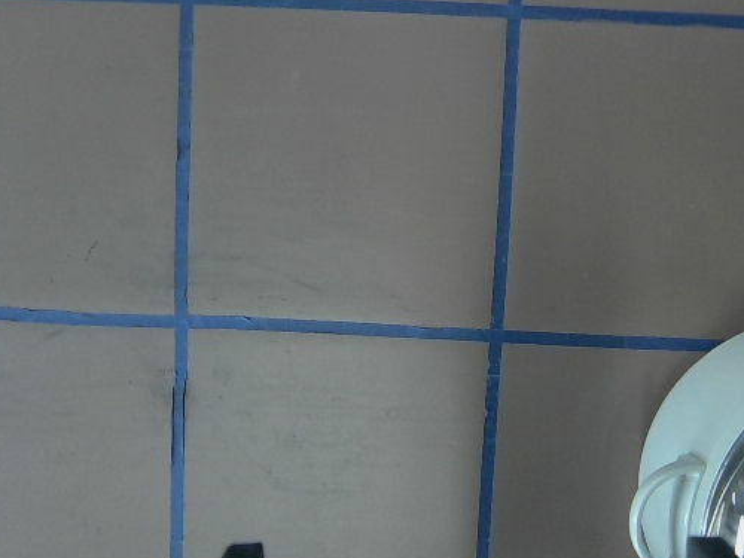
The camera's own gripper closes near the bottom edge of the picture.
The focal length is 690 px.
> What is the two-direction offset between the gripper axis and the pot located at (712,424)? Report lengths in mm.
Right by 167 millimetres, then down by 40 millimetres
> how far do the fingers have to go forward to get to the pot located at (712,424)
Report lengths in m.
0.256 metres
